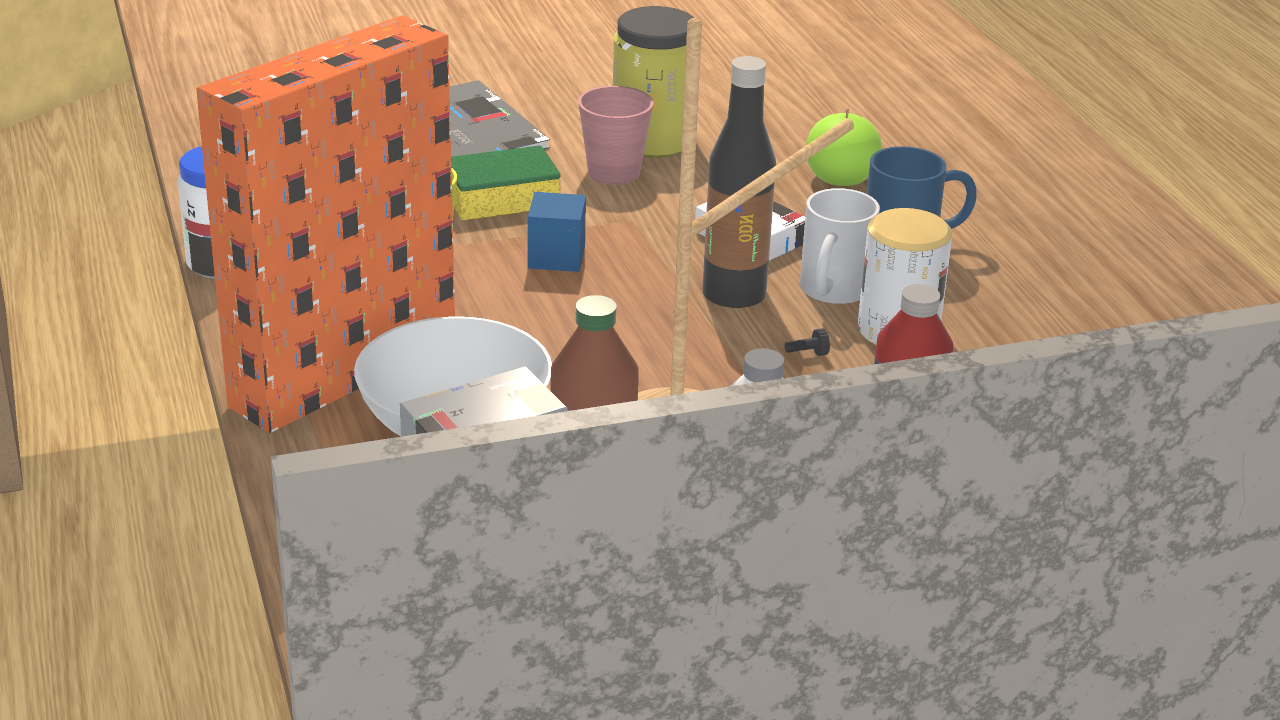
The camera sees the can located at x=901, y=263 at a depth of 1.7 meters.
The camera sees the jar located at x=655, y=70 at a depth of 2.0 meters.
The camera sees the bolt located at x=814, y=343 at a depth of 1.7 meters.
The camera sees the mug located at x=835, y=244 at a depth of 1.8 meters.
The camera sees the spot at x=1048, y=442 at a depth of 1.3 meters.
